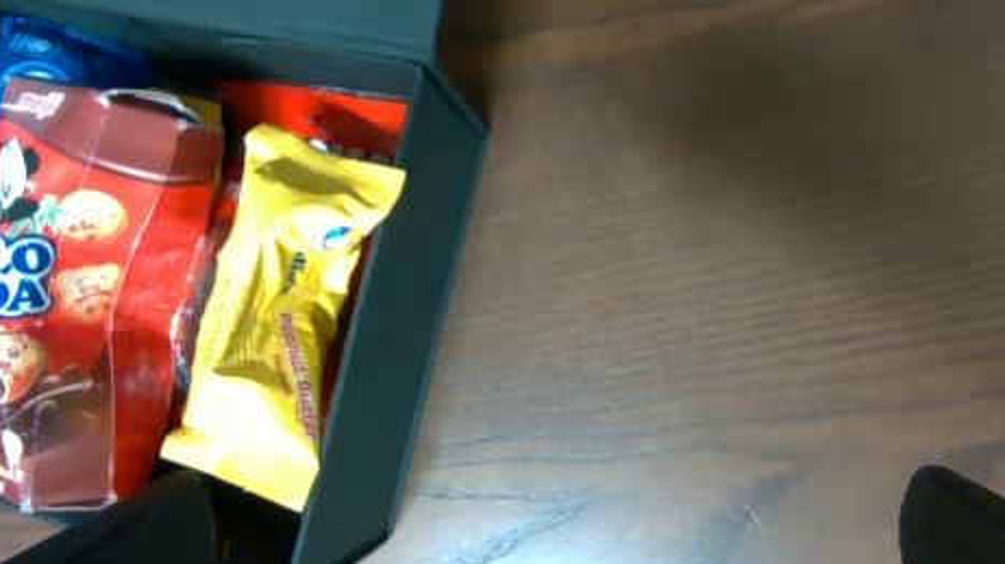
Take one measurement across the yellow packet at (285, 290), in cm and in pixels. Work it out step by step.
Real size ≈ 11.4 cm
Edges: (230, 479), (326, 153)
Size in pixels = √((326 - 230)² + (479 - 153)²) = 340 px
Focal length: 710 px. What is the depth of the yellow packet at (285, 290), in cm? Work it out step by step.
Depth = focal length × real size / size in pixels = 710 × 11.4 / 340 = 23.8 cm
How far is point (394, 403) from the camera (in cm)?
26.9
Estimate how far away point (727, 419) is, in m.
0.28
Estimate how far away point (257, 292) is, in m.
0.23
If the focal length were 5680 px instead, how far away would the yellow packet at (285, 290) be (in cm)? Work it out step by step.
Depth = focal length × real size / size in pixels = 5680 × 11.4 / 340 = 190.4 cm
